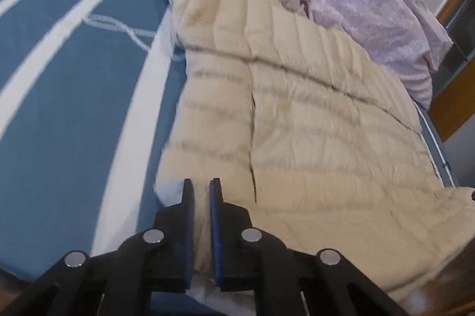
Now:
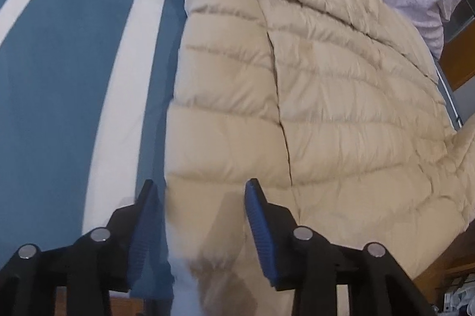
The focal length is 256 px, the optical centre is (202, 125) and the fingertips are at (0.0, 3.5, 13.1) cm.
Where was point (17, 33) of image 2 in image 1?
[46, 78]
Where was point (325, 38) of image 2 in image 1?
[304, 98]
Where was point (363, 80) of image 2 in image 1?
[335, 135]
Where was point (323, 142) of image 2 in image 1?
[288, 183]
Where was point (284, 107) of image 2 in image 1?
[255, 154]
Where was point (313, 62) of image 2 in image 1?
[289, 119]
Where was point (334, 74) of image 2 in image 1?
[307, 129]
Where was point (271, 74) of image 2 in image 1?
[249, 128]
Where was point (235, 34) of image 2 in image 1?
[223, 95]
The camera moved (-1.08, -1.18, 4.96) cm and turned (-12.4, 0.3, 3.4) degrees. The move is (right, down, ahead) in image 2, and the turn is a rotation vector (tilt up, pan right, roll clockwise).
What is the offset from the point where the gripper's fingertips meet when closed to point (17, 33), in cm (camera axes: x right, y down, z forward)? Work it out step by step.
In image 1: (46, 78)
Lens distortion: too large to triangulate
Depth ≈ 16.9 cm
Right of the camera ≈ -16.1 cm
Down from the camera ≈ -8.0 cm
From the fingertips = (right, down, depth) - fingertips = (-16.1, -8.0, 16.9) - (0.0, 3.5, 13.1) = (-16.1, -11.5, 3.8) cm
Between the fingers? no
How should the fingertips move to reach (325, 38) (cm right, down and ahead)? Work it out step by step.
In image 1: (304, 98)
Lens distortion: too large to triangulate
Depth ≈ 23.5 cm
Right of the camera ≈ 13.0 cm
Down from the camera ≈ -9.2 cm
From the fingertips = (right, down, depth) - fingertips = (13.0, -9.2, 23.5) - (0.0, 3.5, 13.1) = (13.0, -12.7, 10.4) cm
Between the fingers? no
